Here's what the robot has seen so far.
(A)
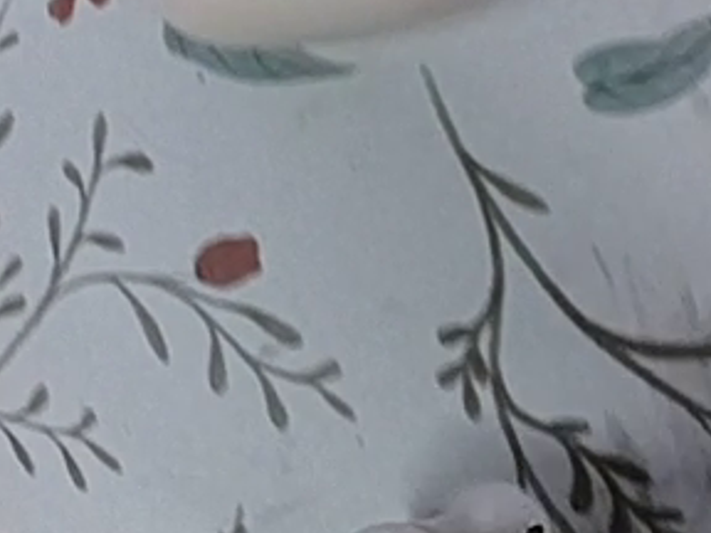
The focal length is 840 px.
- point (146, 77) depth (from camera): 12.7 cm.
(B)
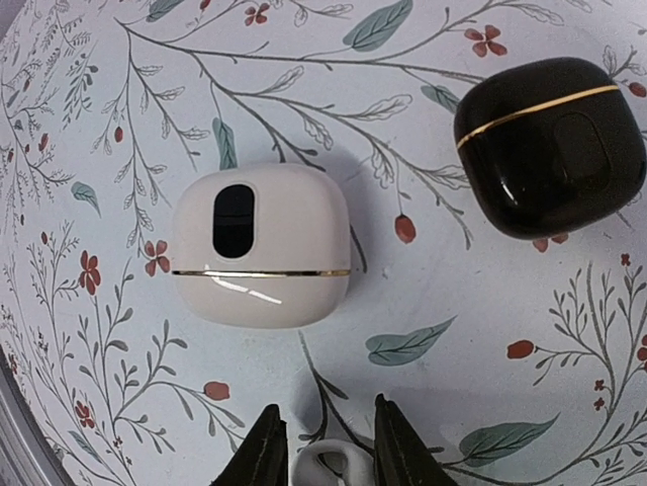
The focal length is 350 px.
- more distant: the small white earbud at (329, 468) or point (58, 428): Point (58, 428).
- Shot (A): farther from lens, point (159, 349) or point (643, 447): Point (159, 349).
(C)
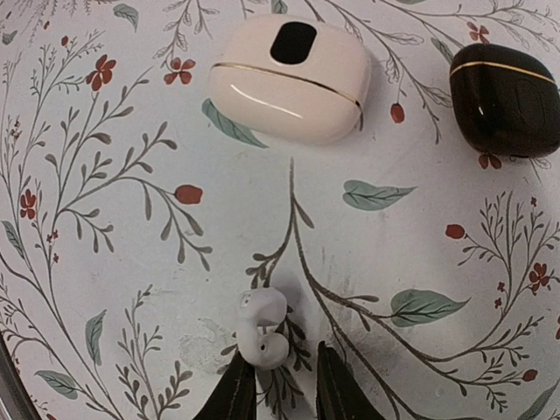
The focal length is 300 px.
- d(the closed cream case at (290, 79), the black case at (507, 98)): 7.7 cm.
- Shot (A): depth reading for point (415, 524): 10.7 cm.
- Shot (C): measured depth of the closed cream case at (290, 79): 8.4 cm.
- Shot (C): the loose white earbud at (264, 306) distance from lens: 8.9 cm.
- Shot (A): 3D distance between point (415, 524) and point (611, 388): 3.1 cm.
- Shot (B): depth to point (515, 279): 8.7 cm.
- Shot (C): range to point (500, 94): 8.0 cm.
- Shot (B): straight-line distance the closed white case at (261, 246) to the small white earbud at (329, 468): 7.7 cm.
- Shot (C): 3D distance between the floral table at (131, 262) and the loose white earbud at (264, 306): 5.8 cm.
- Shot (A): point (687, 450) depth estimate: 10.5 cm.
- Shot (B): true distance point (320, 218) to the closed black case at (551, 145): 5.8 cm.
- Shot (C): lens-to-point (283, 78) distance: 8.4 cm.
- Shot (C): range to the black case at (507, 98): 7.9 cm.
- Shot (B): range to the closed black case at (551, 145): 6.6 cm.
